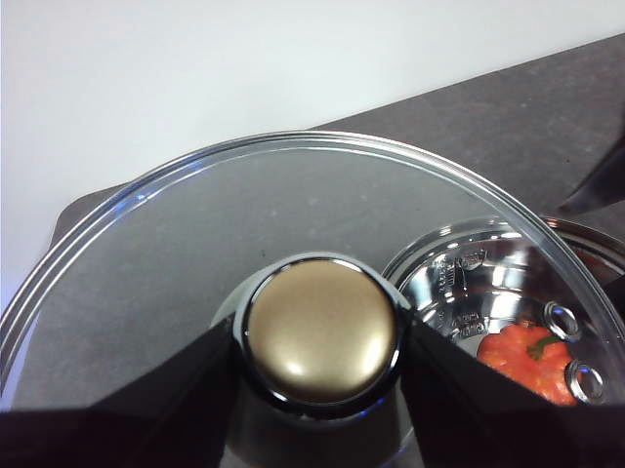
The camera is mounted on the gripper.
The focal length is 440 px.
the depth at the spot at (180, 391)? Reply in plain English. -> About 3.4 inches from the camera.
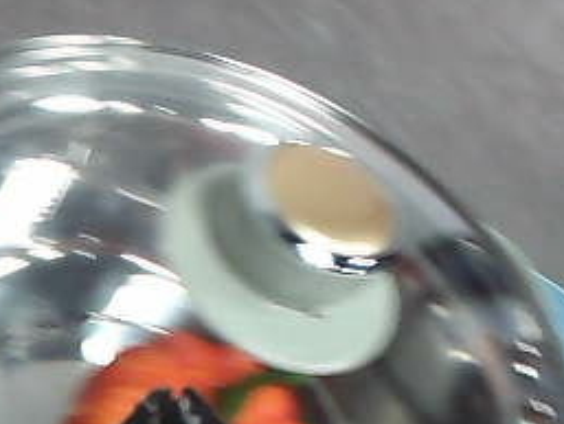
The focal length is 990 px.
the depth at the spot at (271, 157)? Reply in plain English. -> About 10.2 inches from the camera.
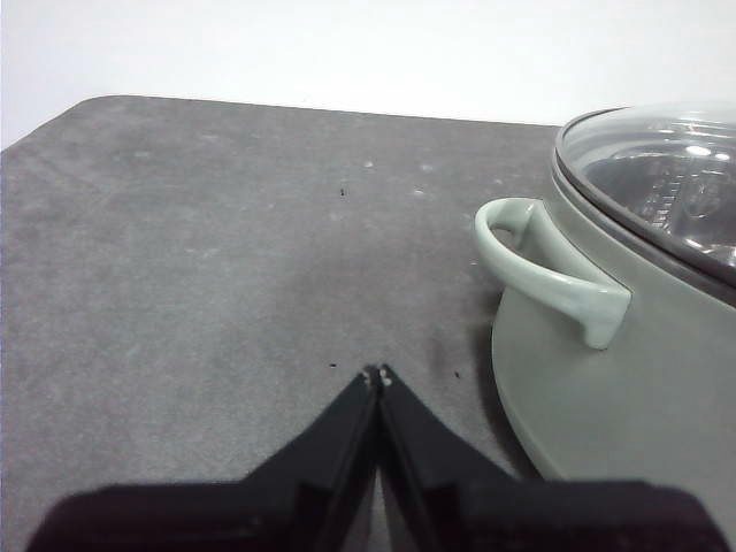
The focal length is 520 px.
the depth at the spot at (336, 82)? Reply in plain English. -> About 28.5 inches from the camera.
